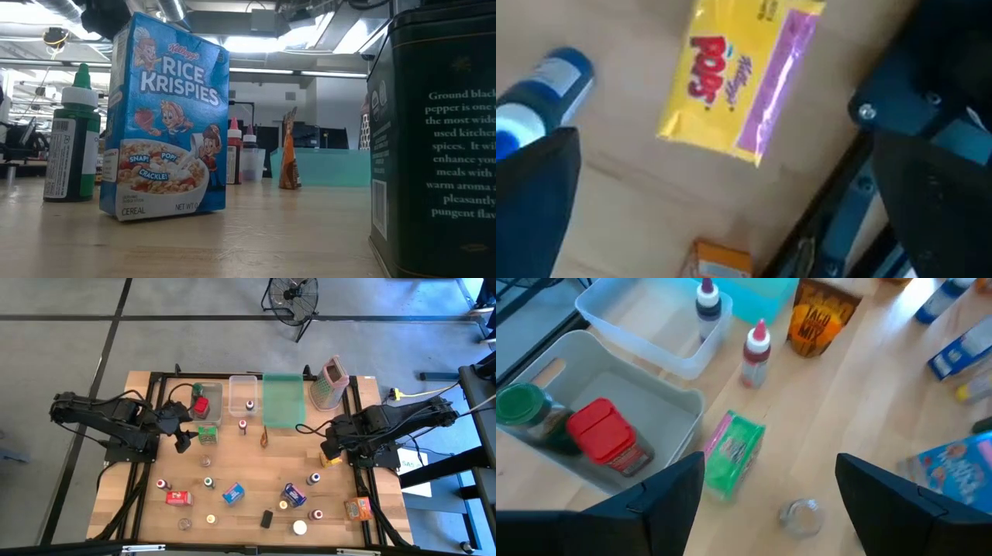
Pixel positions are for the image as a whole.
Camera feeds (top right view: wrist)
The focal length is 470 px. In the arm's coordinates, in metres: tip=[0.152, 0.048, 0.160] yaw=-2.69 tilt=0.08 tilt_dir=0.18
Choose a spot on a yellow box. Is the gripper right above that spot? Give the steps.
Yellow box: at (743, 50)
Spot straight below the gripper: (730, 75)
Offset right in the picture ≈ 0.003 m
Offset up in the picture ≈ 0.009 m
Picture right, in the arm's axes = (cos(yaw), sin(yaw)) = (cos(-2.69), sin(-2.69)) = (-0.900, -0.436)
Picture up, in the arm's axes = (-sin(yaw), cos(yaw)) = (0.436, -0.900)
Move = offset right × picture right + offset up × picture up = 0.003 × (-0.900, -0.436) + 0.009 × (0.436, -0.900) = (0.001, -0.009) m
Target = tip + move = (0.152, 0.048) + (0.001, -0.009) = (0.153, 0.039) m
Distance to move = √(0.001² + (-0.009)²) = 0.009 m
Lined up (within 0.02 m)? 0.009 < 0.02, so yes
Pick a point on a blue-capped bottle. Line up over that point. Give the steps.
Blue-capped bottle: at (531, 108)
Spot straight below the gripper: (730, 75)
Offset right in the picture ≈ -0.091 m
Offset up in the picture ≈ -0.035 m
Picture right, in the arm's axes = (cos(yaw), sin(yaw)) = (cos(-2.69), sin(-2.69)) = (-0.900, -0.436)
Picture up, in the arm's axes = (-sin(yaw), cos(yaw)) = (0.436, -0.900)
Move = offset right × picture right + offset up × picture up = -0.091 × (-0.900, -0.436) + (-0.035) × (0.436, -0.900) = (0.067, 0.071) m
Target = tip + move = (0.152, 0.048) + (0.067, 0.071) = (0.219, 0.119) m
Distance to move = √(0.067² + 0.071²) = 0.098 m
Lined up already (within 0.02 m)? 0.098 ≥ 0.02, so no
